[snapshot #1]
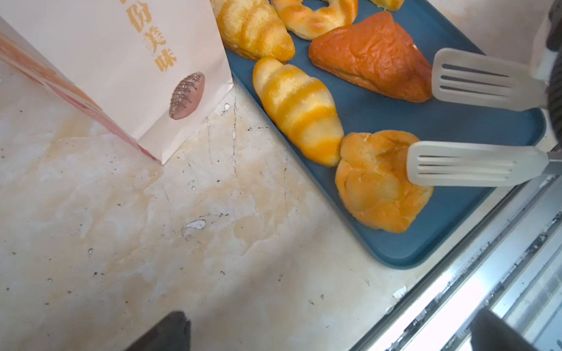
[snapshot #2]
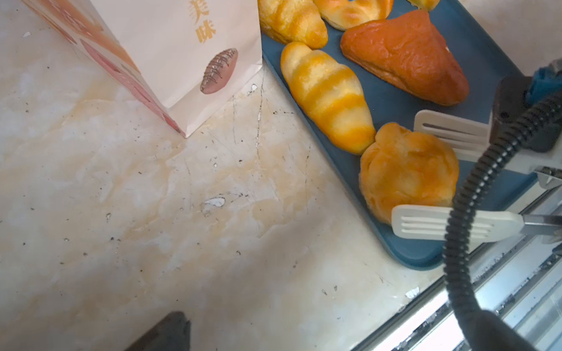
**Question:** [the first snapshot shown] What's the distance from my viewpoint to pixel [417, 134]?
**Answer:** 295 mm.

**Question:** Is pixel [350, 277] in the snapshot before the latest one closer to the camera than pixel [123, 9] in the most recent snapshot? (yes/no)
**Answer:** No.

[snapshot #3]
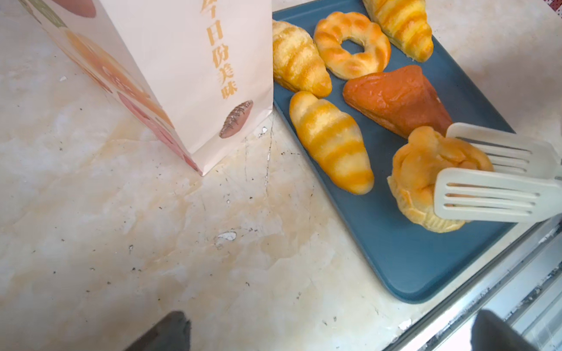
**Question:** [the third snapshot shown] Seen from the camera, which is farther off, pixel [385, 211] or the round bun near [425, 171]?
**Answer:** Pixel [385, 211].

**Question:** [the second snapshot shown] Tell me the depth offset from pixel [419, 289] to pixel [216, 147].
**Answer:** 43 mm.

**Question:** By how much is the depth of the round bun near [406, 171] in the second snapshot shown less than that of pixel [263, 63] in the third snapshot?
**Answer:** 45 mm.

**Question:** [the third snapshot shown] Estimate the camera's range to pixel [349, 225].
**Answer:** 294 mm.

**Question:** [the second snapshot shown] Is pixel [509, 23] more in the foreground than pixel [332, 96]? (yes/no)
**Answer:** No.

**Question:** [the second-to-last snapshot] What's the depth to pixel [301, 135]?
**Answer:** 294 mm.

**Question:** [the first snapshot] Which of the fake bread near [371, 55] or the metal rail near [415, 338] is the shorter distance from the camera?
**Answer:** The metal rail.

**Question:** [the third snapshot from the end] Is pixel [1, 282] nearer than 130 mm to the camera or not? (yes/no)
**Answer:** No.

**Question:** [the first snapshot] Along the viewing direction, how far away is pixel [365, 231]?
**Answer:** 264 mm.

